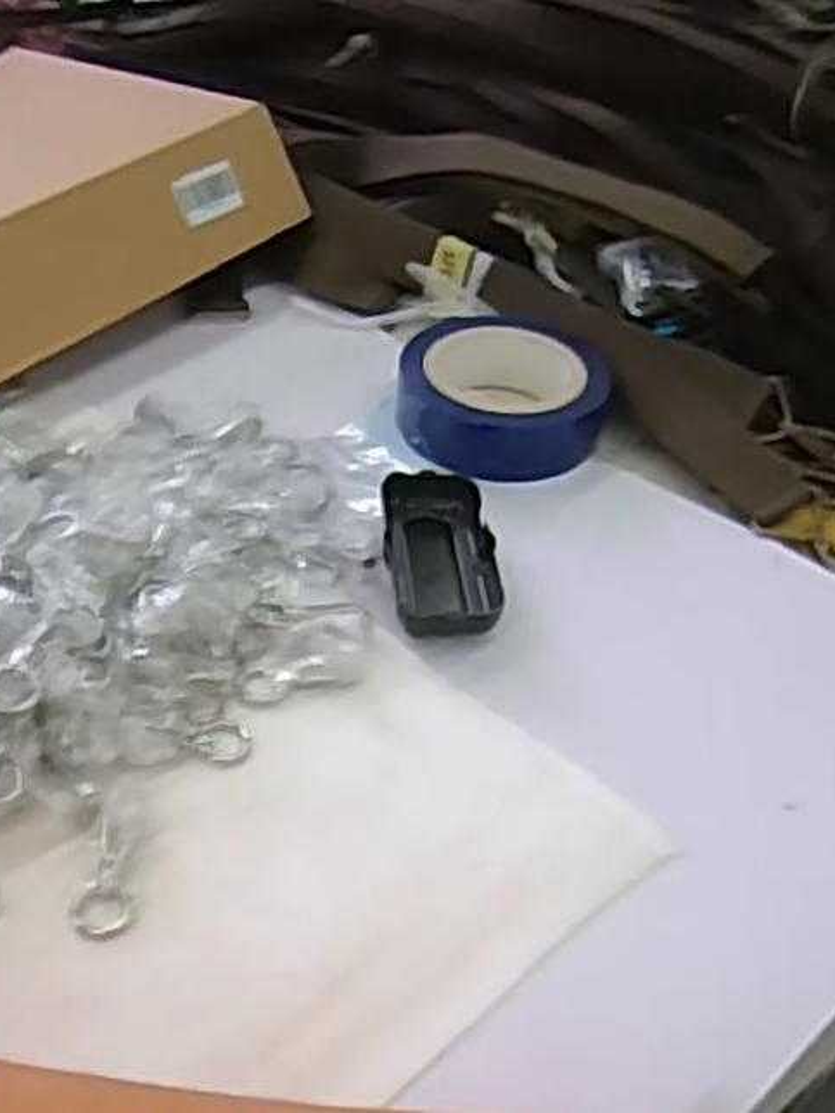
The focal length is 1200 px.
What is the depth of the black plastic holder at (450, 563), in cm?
60.6
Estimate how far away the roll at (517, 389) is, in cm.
70.4
